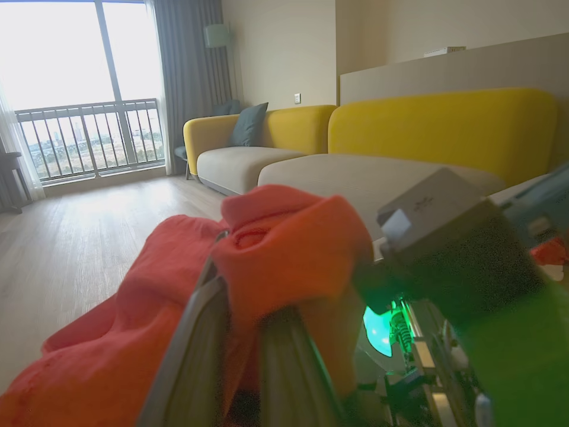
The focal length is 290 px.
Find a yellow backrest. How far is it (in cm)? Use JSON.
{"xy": [482, 129], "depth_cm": 121.3}
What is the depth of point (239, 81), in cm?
374.6
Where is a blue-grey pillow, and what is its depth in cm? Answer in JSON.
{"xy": [248, 129], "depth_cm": 278.0}
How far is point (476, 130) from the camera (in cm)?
123.7
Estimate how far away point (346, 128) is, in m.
1.911
